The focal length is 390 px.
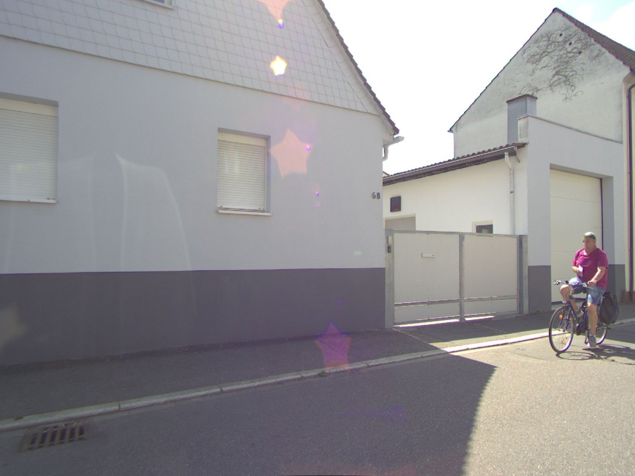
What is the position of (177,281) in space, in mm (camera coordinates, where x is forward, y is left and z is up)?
(5800, 2053, -610)

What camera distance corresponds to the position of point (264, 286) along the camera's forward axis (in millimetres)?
6460

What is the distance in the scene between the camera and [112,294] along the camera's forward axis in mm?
5423

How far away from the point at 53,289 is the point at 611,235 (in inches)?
555

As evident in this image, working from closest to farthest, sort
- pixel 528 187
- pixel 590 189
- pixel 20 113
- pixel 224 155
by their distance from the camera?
pixel 20 113, pixel 224 155, pixel 528 187, pixel 590 189

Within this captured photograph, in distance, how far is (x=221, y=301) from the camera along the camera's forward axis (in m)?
6.09

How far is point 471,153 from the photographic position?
10.4 metres

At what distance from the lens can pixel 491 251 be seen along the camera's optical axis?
9.18m

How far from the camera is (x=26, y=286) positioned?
198 inches

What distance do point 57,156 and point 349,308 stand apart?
500cm

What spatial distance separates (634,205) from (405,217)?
291 inches

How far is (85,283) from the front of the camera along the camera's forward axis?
17.2ft

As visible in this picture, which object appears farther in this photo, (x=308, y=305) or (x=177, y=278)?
(x=308, y=305)

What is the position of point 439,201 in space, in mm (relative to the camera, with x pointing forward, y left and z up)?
(12052, -3814, 1085)

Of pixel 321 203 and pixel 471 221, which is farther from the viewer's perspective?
pixel 471 221

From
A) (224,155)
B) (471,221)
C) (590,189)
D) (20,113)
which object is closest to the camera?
(20,113)

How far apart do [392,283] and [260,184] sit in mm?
3226

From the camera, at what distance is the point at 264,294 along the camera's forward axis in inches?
253

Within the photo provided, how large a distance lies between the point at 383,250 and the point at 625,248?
382 inches

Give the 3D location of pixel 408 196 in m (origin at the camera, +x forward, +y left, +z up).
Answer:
(13.30, -3.13, 1.36)

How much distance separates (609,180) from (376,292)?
9347 millimetres

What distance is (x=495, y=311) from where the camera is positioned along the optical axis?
915 cm

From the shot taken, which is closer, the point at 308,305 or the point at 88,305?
the point at 88,305
